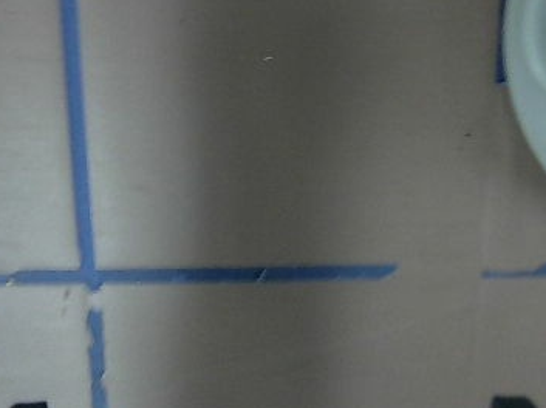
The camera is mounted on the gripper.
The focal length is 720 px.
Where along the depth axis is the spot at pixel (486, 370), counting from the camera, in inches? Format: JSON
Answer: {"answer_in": 18.5}
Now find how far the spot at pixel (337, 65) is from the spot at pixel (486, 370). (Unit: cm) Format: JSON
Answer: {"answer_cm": 21.6}
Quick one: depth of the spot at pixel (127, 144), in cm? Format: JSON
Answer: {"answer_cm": 40.6}
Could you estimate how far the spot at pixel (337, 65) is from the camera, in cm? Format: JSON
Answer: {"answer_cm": 40.6}
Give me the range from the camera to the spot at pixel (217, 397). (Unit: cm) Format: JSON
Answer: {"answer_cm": 45.9}
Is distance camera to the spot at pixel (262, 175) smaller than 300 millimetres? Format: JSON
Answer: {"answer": false}
